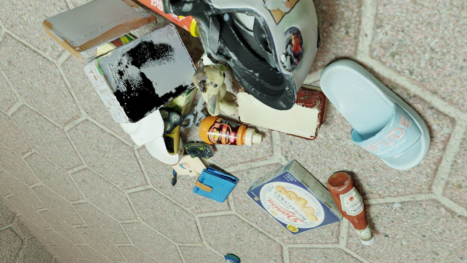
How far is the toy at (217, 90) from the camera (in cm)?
64.1
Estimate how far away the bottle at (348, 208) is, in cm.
76.4
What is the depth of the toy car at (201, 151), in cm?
90.0
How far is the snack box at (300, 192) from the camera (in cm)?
85.0
